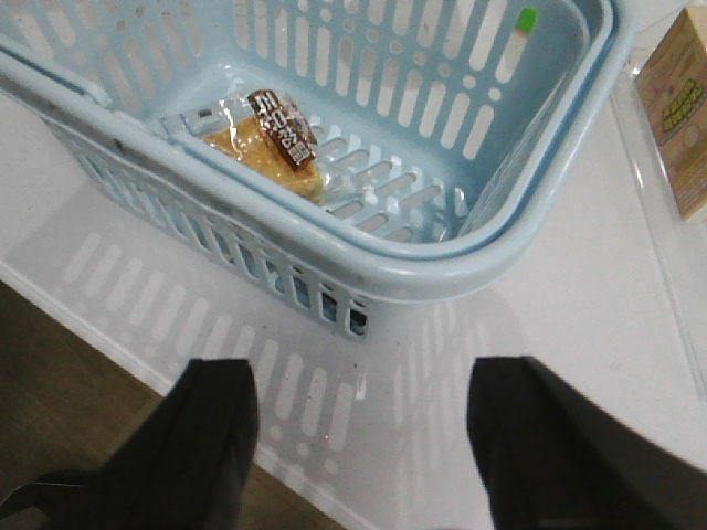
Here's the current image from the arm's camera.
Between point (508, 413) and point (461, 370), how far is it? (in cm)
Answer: approx 28.4 cm
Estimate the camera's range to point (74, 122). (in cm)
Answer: The camera is 22.1 cm from point (74, 122).
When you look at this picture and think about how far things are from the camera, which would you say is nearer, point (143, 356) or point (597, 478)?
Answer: Should be point (597, 478).
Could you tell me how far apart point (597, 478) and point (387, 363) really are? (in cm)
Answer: Straight line: 29.4 cm.
